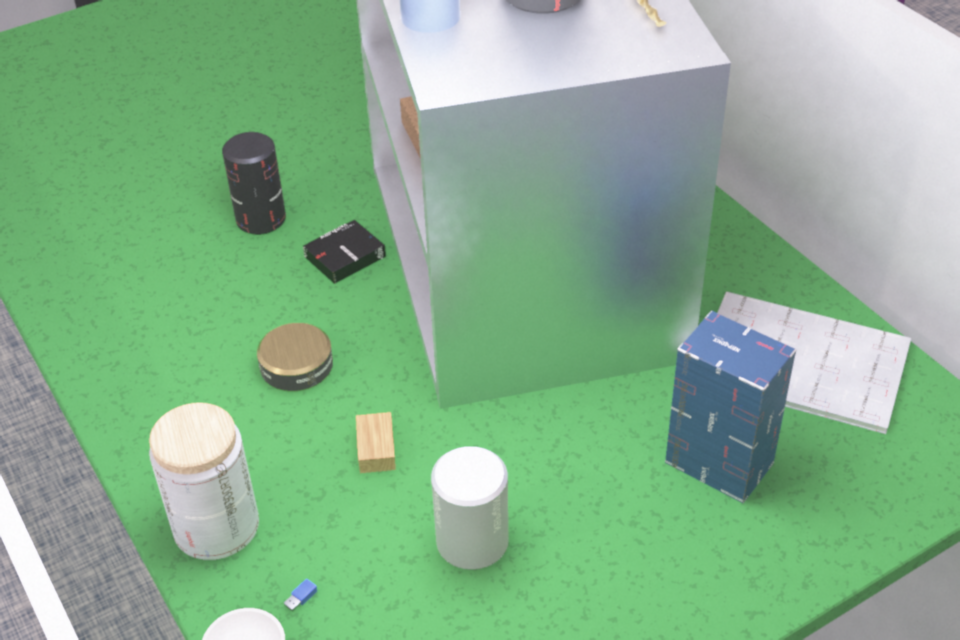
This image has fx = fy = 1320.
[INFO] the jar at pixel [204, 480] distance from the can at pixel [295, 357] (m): 0.28
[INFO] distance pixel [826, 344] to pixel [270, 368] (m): 0.64
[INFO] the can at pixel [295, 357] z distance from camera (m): 1.50
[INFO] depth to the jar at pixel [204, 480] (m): 1.25
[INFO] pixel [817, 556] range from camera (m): 1.33
